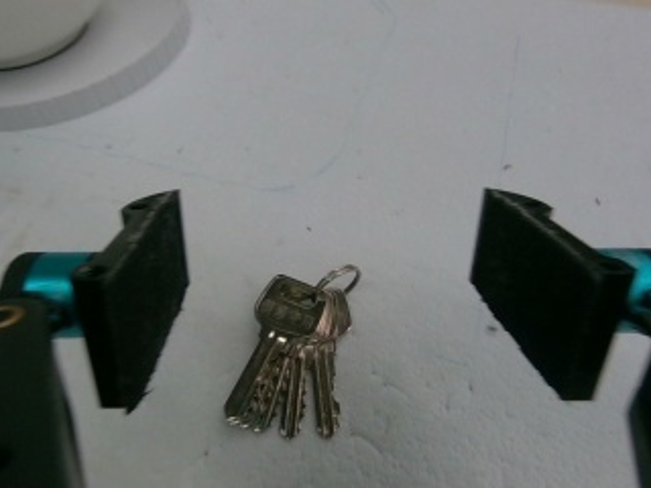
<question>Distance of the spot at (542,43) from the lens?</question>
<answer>around 246 millimeters</answer>
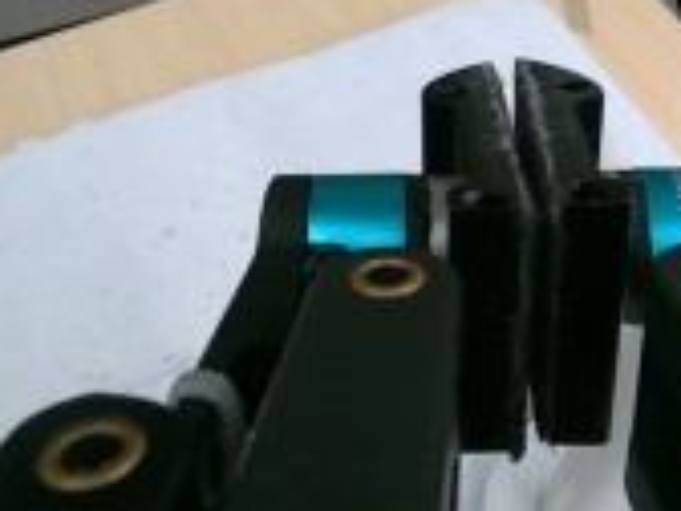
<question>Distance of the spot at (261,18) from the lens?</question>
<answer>around 475 millimeters</answer>
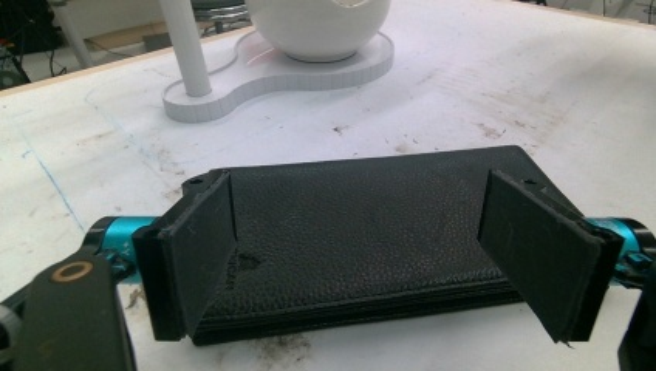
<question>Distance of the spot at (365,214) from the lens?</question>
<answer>around 168 millimeters</answer>
